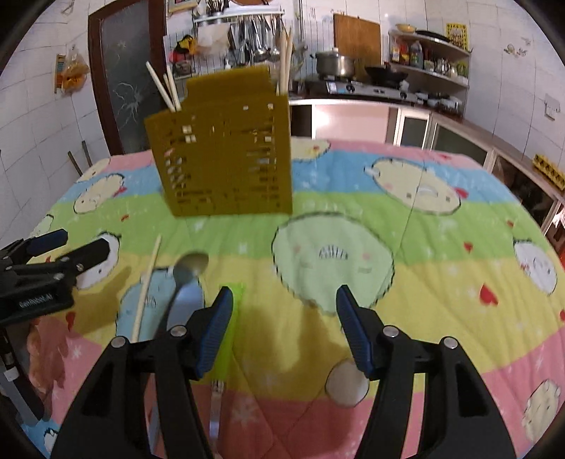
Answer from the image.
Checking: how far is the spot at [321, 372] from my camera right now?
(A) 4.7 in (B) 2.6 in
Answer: A
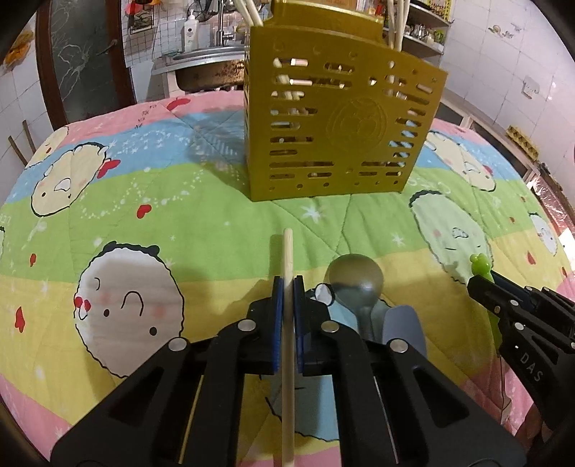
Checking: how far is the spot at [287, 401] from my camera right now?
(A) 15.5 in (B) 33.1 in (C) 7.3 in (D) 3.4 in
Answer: D
